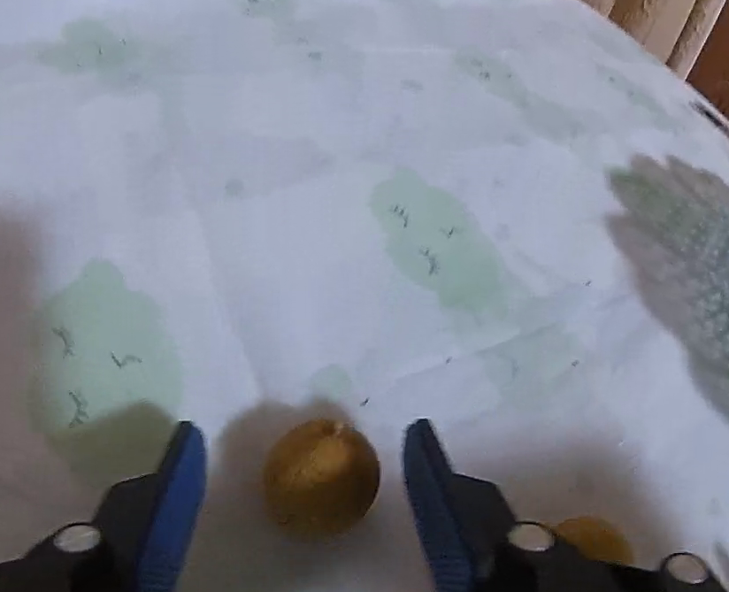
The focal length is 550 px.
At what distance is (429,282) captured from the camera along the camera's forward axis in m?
0.183

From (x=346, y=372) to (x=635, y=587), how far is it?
3.94 inches

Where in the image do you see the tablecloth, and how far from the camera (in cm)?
[275, 172], 19.9 cm

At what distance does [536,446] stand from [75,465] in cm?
12.8

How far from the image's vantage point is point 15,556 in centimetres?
9.8

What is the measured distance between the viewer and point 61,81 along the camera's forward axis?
208 mm

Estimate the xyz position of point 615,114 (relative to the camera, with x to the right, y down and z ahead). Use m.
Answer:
(0.168, -0.117, 0.318)

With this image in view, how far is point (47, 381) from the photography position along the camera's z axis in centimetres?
12.7

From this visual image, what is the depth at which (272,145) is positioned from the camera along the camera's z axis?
0.682ft

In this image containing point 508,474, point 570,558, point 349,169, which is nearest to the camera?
point 570,558

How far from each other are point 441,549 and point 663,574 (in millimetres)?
39

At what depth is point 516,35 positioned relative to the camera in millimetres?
356

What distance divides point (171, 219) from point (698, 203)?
28.5 cm

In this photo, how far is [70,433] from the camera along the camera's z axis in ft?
0.398

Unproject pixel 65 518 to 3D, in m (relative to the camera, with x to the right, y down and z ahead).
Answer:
(-0.070, 0.054, 0.108)

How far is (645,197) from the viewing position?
26.0cm

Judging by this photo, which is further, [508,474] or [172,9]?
[172,9]

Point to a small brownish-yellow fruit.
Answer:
[321, 477]

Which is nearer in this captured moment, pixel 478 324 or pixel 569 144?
pixel 478 324
